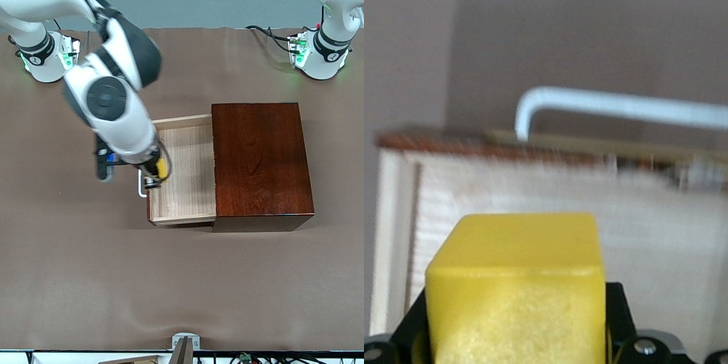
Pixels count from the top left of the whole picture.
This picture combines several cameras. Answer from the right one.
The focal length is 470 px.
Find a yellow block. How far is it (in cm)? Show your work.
Position in the image: (515, 319)
Endpoints: (428, 317), (605, 317)
Span in the image = 605 - 428 = 177 px
True span ≈ 4.9 cm
Distance = focal length × true span / span in the image = 470 × 4.9 / 177 = 13.0 cm
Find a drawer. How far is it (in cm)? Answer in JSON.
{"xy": [672, 230], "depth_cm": 35.7}
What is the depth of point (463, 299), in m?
0.128
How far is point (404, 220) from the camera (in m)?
0.318
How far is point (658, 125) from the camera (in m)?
0.443
